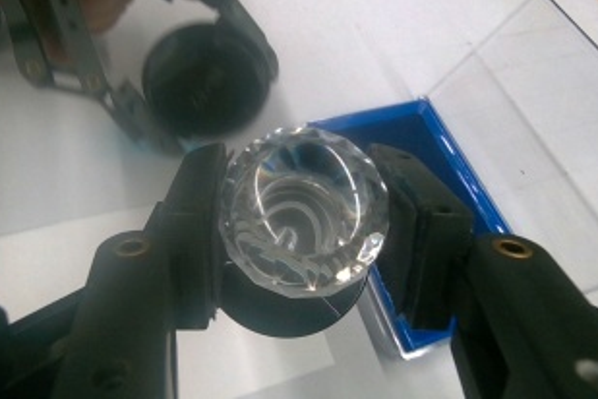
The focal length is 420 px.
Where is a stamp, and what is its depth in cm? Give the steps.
Pixel: (302, 212)
Edges: (303, 128), (303, 297)
Size in pixels = 297 - 128 = 169 px
Physical size ~ 3.5 cm
Distance = focal length * physical size / size in pixels = 420 * 3.5 / 169 = 8.7 cm
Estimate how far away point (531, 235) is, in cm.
24.5
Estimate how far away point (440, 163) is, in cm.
24.8
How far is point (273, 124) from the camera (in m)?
0.268
